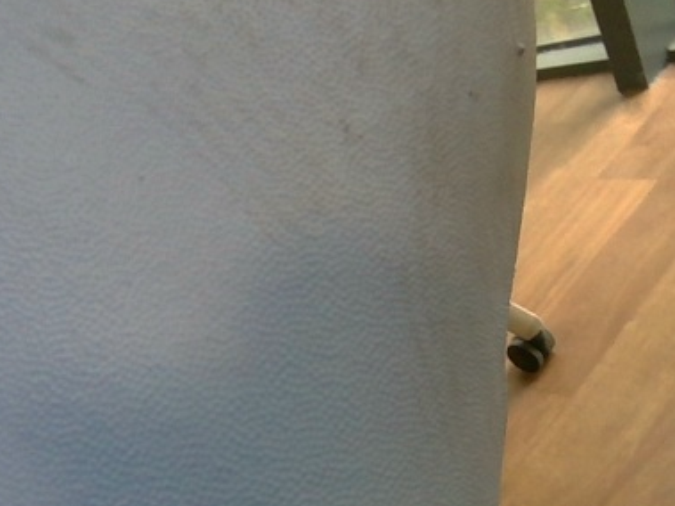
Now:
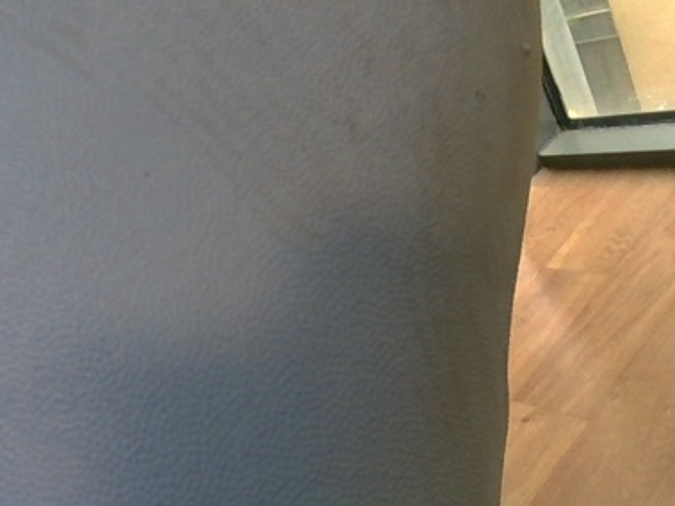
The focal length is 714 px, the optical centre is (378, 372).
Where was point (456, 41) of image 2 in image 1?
moved
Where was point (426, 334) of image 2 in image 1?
moved
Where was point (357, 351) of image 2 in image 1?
moved
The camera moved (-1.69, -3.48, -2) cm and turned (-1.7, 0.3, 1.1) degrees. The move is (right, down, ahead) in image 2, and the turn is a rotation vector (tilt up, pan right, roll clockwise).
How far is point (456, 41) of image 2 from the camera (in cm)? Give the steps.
Match in image 1: it moved, so can't triangulate
Depth by eye ≈ 6.7 cm
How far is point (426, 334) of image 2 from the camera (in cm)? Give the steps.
Match in image 1: it moved, so can't triangulate
Depth by eye ≈ 7.0 cm
